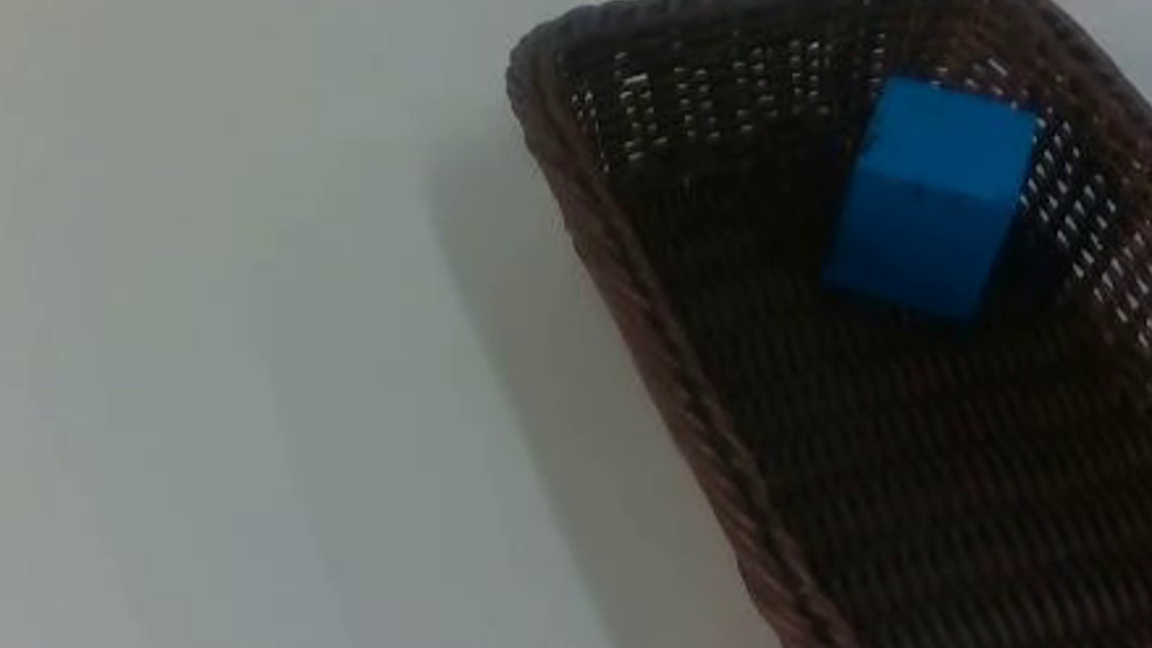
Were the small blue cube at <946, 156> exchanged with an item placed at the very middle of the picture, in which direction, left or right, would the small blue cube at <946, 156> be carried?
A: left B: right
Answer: A
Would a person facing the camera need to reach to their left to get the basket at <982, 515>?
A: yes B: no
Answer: A
